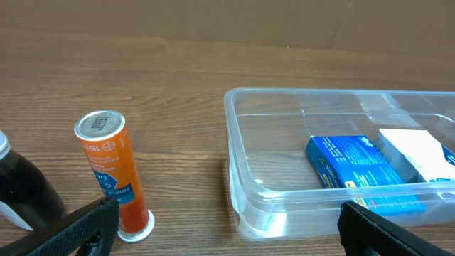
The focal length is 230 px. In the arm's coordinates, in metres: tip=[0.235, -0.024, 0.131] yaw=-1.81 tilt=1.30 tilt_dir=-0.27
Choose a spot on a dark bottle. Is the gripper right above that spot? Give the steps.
Dark bottle: at (32, 208)
Where the gripper would land: below the picture
Error right in the picture ≈ -0.143 m
Error up in the picture ≈ 0.041 m
Picture right, in the arm's axes = (cos(yaw), sin(yaw)) = (cos(-1.81), sin(-1.81)) = (-0.237, -0.972)
Picture up, in the arm's axes = (-sin(yaw), cos(yaw)) = (0.972, -0.237)
Move = error right × picture right + error up × picture up = -0.143 × (-0.237, -0.972) + 0.041 × (0.972, -0.237) = (0.074, 0.129) m
New position = tip + move = (0.235, -0.024) + (0.074, 0.129) = (0.309, 0.105) m
Length of the move = √(0.074² + 0.129²) = 0.149 m
Lined up (within 0.02 m)? 0.149 ≥ 0.02, so no
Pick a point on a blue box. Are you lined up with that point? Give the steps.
Blue box: at (351, 166)
Where the gripper would land: below the picture
Error right in the picture ≈ 0.155 m
Error up in the picture ≈ 0.122 m
Picture right, in the arm's axes = (cos(yaw), sin(yaw)) = (cos(-1.81), sin(-1.81)) = (-0.237, -0.972)
Picture up, in the arm's axes = (-sin(yaw), cos(yaw)) = (0.972, -0.237)
Move = error right × picture right + error up × picture up = 0.155 × (-0.237, -0.972) + 0.122 × (0.972, -0.237) = (0.082, -0.180) m
New position = tip + move = (0.235, -0.024) + (0.082, -0.180) = (0.317, -0.204) m
Length of the move = √(0.082² + (-0.180)²) = 0.198 m
Lined up (within 0.02 m)? 0.198 ≥ 0.02, so no
